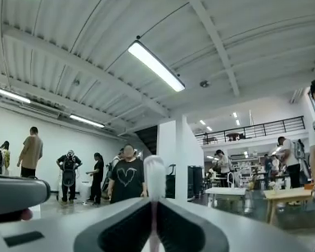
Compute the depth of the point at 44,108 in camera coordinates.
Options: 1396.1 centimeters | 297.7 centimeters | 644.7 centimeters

297.7 centimeters

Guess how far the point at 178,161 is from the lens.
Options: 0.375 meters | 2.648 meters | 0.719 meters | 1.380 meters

2.648 meters

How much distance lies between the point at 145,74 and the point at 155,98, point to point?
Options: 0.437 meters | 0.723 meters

0.723 meters

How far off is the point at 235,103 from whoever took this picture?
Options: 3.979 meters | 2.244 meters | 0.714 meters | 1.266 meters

2.244 meters

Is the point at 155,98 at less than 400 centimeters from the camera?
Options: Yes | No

Yes

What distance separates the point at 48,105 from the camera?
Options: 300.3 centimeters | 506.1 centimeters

300.3 centimeters

